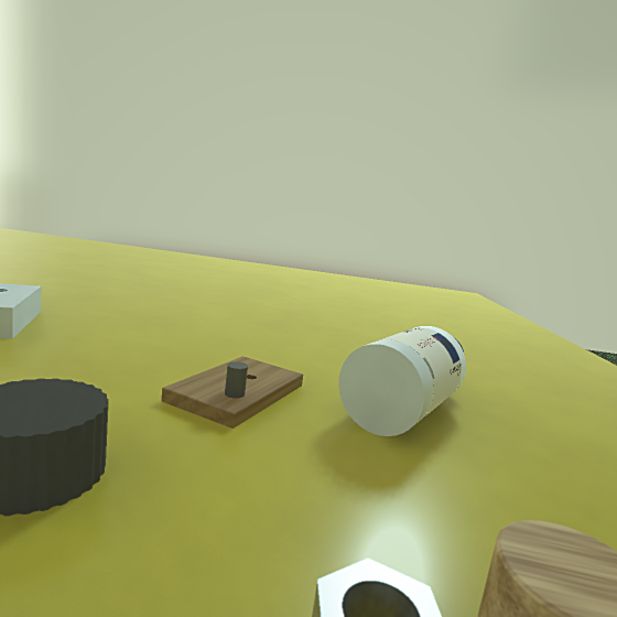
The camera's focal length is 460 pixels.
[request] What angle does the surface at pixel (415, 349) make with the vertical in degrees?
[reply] 66
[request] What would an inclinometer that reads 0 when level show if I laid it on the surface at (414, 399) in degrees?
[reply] 90
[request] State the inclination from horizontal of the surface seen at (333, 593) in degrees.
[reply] 0
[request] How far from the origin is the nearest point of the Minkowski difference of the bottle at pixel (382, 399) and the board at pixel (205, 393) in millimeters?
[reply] 39
